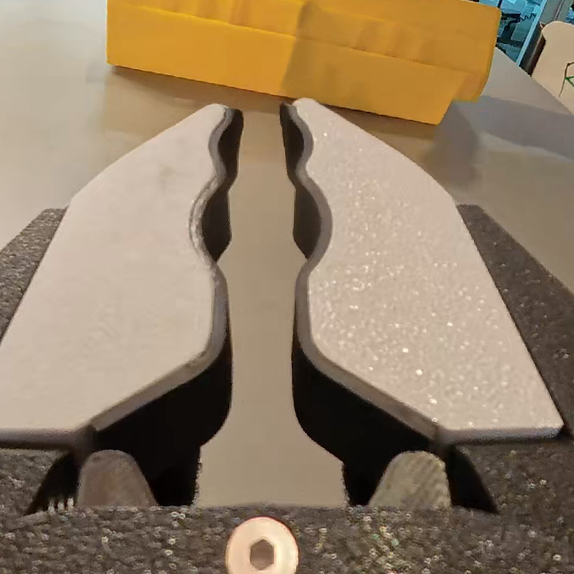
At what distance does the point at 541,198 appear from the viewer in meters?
0.408

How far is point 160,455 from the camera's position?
3.04 inches

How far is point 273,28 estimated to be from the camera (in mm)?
387

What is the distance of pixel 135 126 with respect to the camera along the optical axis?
35.7cm

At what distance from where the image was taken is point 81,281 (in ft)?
0.271

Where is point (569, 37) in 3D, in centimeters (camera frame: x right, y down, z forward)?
(42.7, -38.3, 83.6)

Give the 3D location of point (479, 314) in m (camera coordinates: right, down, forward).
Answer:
(0.025, 0.002, 0.080)

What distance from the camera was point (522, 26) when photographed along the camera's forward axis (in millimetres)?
3821

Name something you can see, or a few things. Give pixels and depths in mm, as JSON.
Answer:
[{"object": "yellow bin", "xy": [293, 37], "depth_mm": 392}]

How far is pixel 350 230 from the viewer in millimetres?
90

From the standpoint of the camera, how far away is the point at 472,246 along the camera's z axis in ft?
0.291
